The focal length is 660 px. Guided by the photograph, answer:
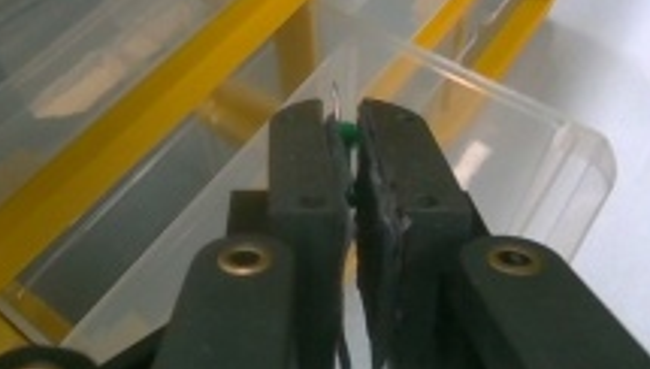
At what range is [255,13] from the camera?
0.169 meters

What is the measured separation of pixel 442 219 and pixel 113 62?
93 mm

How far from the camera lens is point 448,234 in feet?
0.266

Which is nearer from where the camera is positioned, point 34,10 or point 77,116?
point 34,10

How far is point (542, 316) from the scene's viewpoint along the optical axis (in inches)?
2.65

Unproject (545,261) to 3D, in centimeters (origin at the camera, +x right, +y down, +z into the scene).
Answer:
(2.4, 0.8, 7.6)

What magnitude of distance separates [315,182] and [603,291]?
0.307 m

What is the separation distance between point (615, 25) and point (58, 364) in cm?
46.9

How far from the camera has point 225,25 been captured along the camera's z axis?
0.166m

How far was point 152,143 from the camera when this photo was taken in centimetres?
15.7

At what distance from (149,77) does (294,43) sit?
67 mm

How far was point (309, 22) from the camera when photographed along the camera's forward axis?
0.198 meters

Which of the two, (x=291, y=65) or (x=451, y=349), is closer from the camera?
(x=451, y=349)

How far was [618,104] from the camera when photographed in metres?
0.419

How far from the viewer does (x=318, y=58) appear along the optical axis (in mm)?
212

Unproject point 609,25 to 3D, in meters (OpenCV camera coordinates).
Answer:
(0.195, -0.110, 0.455)

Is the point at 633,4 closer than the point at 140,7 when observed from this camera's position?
No
